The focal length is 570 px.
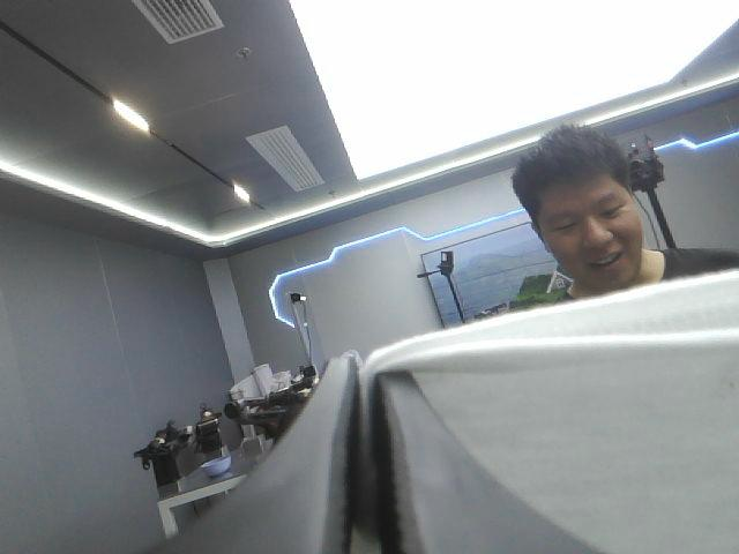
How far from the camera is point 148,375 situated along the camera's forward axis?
13.727ft

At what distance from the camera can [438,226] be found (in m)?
5.247

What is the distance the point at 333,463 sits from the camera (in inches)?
3.10

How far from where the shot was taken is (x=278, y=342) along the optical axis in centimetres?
565.0

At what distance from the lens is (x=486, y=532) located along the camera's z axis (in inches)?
2.42

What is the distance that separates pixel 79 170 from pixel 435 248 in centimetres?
300.5

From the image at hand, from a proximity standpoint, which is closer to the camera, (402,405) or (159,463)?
(402,405)

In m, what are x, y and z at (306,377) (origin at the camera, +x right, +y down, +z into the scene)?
(-0.303, 0.670, 2.943)

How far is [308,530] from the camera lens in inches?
2.44

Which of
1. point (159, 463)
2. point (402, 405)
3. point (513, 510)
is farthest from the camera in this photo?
point (159, 463)

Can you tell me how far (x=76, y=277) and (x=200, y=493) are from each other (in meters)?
1.876

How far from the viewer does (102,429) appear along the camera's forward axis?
11.344 ft

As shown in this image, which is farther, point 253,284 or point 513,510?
point 253,284

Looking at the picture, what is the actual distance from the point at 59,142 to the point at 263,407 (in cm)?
173.5

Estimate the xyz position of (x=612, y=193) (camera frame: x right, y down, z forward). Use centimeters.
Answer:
(35.0, -7.8, 81.5)

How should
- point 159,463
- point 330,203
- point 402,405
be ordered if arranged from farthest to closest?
point 330,203 → point 159,463 → point 402,405

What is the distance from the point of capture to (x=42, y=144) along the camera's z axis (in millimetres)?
2955

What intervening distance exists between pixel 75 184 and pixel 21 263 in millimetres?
573

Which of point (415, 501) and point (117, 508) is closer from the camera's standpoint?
point (415, 501)

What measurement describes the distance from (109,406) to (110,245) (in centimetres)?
124.5

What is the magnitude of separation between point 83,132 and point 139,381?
1.881 metres

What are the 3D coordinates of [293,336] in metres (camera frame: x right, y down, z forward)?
(-0.705, 0.871, 5.628)

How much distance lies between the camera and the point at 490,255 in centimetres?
507.3
